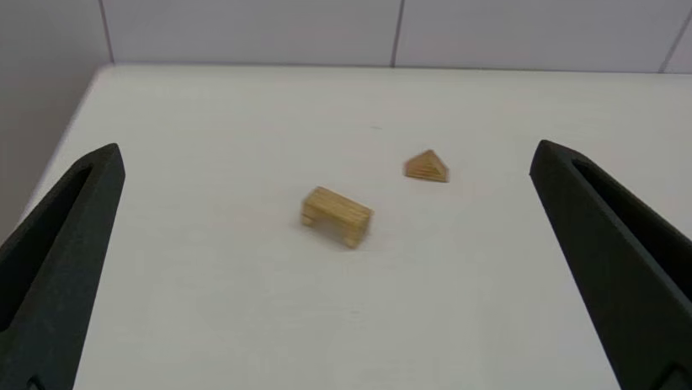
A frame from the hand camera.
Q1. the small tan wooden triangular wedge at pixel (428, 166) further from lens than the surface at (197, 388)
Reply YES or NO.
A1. YES

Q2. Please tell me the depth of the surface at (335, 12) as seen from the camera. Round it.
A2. 71 cm from the camera.

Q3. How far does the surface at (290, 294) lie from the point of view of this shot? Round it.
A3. 46 cm from the camera.

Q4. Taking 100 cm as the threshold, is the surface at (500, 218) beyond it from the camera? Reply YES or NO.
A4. NO

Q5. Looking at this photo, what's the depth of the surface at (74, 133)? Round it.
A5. Looks like 60 cm.

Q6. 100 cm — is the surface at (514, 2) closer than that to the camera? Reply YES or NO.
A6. YES

